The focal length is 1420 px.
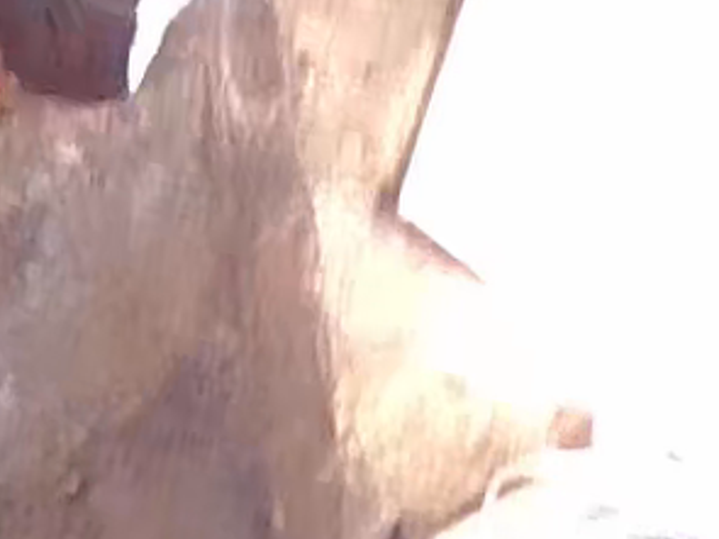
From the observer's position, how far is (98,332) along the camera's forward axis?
2061 mm

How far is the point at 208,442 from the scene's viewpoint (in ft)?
7.25

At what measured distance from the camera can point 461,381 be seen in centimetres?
248.1

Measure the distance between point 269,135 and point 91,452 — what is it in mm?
545

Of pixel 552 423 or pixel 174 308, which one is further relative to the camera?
pixel 552 423

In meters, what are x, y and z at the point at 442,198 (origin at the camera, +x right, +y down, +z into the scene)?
(0.140, -0.120, 2.407)

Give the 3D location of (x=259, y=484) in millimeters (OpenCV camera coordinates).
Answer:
(-160, 340, 2282)

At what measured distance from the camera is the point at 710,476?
2.50 meters

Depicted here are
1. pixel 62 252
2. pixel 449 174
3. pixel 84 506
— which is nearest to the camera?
pixel 62 252

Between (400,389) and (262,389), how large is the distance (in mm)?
301

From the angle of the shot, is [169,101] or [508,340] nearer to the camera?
[169,101]

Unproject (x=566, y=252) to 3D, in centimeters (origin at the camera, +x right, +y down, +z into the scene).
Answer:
(36.3, -3.1, 252.1)

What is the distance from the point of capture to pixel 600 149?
2.56m

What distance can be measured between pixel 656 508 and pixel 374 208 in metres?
0.72

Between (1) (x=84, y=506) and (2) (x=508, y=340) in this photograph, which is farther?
(2) (x=508, y=340)

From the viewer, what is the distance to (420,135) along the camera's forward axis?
2.37 meters

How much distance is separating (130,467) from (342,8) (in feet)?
2.54

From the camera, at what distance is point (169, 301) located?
2.10 meters

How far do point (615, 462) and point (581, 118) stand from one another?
23.96 inches

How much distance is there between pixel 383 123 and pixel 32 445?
0.75m

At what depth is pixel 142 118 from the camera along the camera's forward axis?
195.5cm

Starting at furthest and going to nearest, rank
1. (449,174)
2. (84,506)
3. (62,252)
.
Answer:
(449,174), (84,506), (62,252)

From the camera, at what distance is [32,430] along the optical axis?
6.747 feet
